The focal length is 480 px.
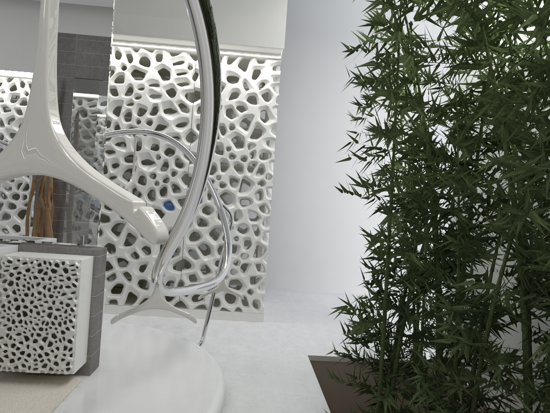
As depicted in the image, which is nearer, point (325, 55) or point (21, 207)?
point (21, 207)

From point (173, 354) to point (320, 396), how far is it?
3.89 feet

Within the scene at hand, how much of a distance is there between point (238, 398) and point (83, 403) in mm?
1065

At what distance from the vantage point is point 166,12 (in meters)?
5.17

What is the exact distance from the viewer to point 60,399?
109 inches

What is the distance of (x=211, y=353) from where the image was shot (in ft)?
14.2

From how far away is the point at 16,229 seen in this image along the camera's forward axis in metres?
3.29

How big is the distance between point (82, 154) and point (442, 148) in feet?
7.92

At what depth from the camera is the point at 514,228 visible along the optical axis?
2.09m

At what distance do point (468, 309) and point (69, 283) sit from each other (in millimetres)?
2294

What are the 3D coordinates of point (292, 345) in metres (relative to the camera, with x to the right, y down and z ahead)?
(0.18, 1.39, 4.77)

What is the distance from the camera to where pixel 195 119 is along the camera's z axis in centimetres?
559

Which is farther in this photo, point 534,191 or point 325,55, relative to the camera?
point 325,55

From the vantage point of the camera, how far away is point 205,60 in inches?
47.9

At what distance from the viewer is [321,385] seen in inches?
152

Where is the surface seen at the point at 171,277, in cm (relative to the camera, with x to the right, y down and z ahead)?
(-122, 84, 560)

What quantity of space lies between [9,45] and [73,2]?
1.75ft

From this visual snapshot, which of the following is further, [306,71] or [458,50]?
[306,71]

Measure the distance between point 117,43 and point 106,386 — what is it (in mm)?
3957

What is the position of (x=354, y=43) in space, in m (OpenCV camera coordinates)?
(1.34, -2.73, 7.99)

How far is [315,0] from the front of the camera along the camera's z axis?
7.95 metres

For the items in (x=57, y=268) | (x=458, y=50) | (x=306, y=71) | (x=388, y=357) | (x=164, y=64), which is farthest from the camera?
(x=306, y=71)

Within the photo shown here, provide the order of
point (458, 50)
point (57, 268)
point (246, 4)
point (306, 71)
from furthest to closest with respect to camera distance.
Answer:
1. point (306, 71)
2. point (246, 4)
3. point (57, 268)
4. point (458, 50)
